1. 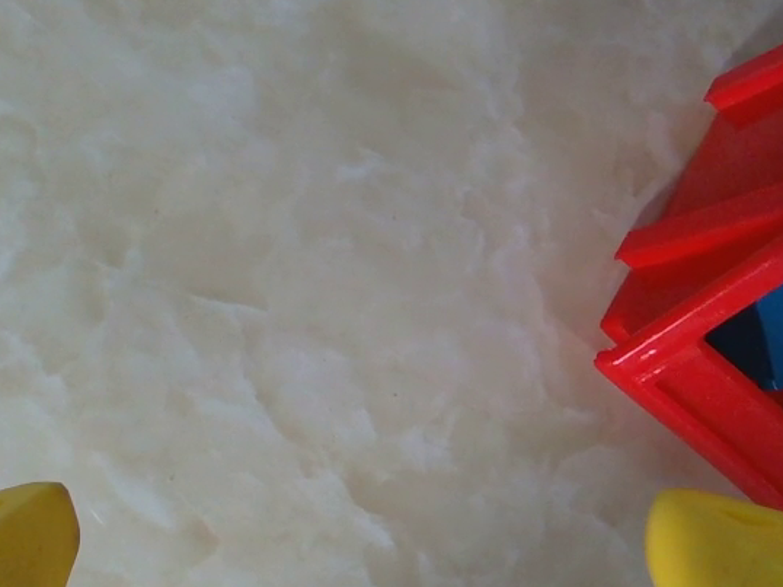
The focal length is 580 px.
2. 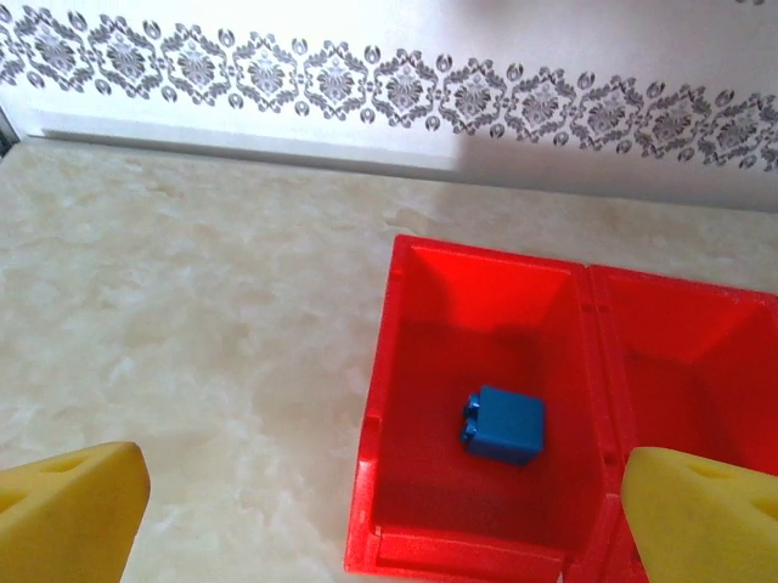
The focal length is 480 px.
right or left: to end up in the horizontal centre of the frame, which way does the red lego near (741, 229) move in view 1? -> left
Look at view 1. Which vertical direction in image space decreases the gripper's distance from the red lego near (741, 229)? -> up
